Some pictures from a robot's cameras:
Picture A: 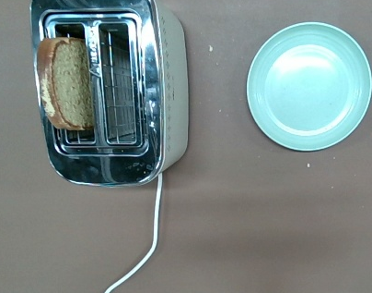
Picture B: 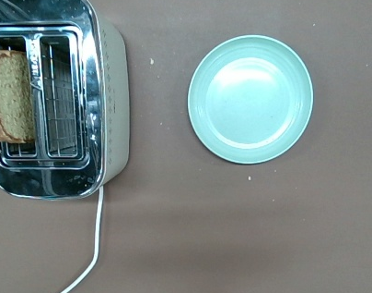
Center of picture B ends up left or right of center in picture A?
Right.
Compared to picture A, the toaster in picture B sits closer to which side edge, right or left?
Left.
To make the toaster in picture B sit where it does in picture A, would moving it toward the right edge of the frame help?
Yes.
